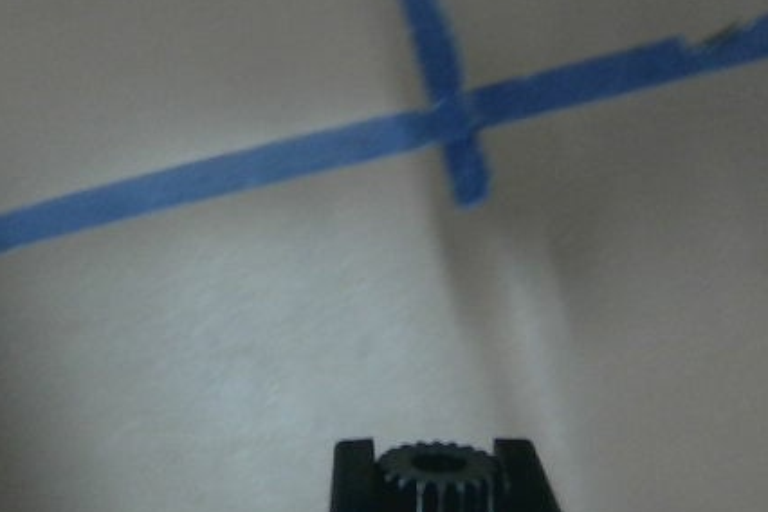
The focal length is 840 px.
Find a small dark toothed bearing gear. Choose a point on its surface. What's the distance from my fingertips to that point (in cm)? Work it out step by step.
Where the fingertips would meet: at (433, 493), depth ≈ 16.0 cm
Small dark toothed bearing gear: at (437, 487), depth ≈ 13.4 cm
Forward = object depth - fingertip depth = 13.4 - 16.0 = -2.6 cm
Right of the fingertips ≈ -0.1 cm
Down from the fingertips ≈ -1.0 cm
Distance = sqrt(forward^2 + right^2 + down^2) = sqrt((-2.6)^2 + (-0.1)^2 + (-1.0)^2) = 2.8 cm
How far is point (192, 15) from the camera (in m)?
0.204
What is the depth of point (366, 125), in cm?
20.4
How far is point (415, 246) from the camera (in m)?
0.208
